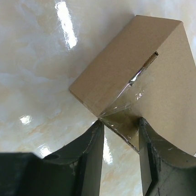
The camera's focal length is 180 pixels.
Calculate the distance from the express box @ column 152, row 82 to the surface at column 31, row 90. Report lengths in centimetres. Reply in plain English.
Answer: Around 9.2 cm, point to point.
Please compare the surface at column 78, row 109 and the express box @ column 152, row 82 and say which is nearer to the camera. Reply in plain English.
Answer: It looks like the express box @ column 152, row 82 is nearer.
What depth does the camera see the surface at column 12, row 82 at? Report lengths in centimetres. Reply in plain English.
Answer: Depth: 13.2 cm.
how much farther is the surface at column 31, row 90 compared to the surface at column 1, row 7
Report lengths in centimetres. Reply in plain English.
Answer: 2.8 cm more distance.
the depth at the surface at column 107, row 109? Report lengths in centimetres. Reply in plain English.
Answer: About 12.1 cm from the camera.
The surface at column 130, row 125 closer than the surface at column 50, row 138?
Answer: Yes
